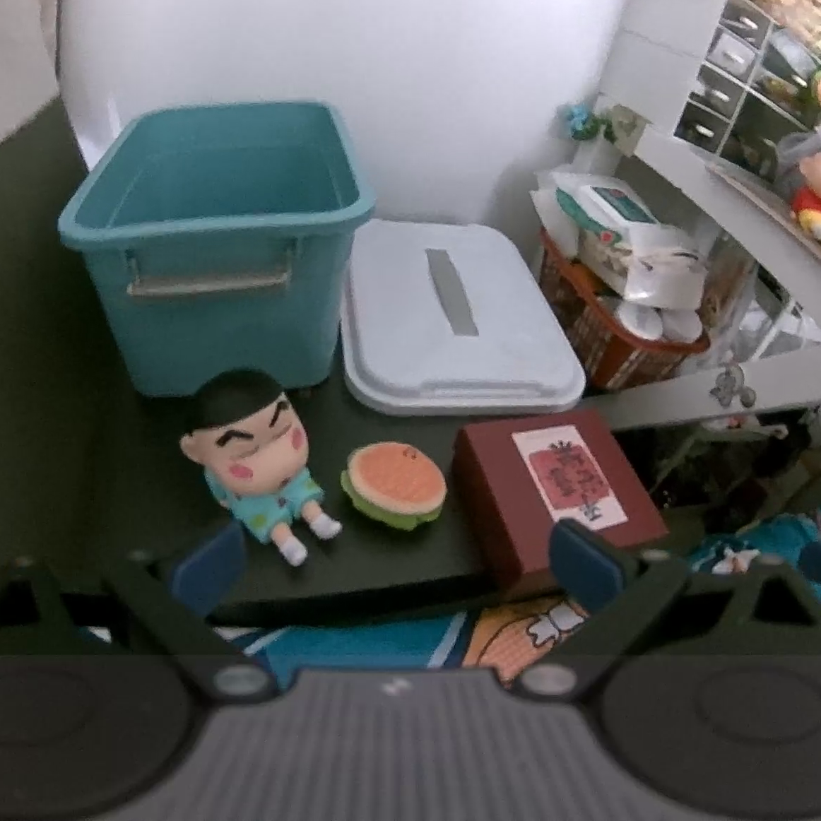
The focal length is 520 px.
(1) right or left: to end up in the horizontal centre of the frame, which way does the empty teal bin @ <215, 235> move?
Solution: Right
(2) In the photo, is the maroon box @ <555, 489> further right or further left than the empty teal bin @ <215, 235>?
Solution: Right
(3) Compared with 0.03 m, is the toy burger wider? Return a boolean.
Solution: True
(4) To bring the empty teal bin @ <215, 235> over to the toy burger, does the robot need to move it down or up in the image?
Solution: Down
(5) right or left: where does the maroon box @ <555, 489> have to go to get to the toy burger?
Solution: Left
(6) To place the maroon box @ <555, 489> at the cartoon boy figurine, which direction across the image would it travel, left or right?
Solution: Left
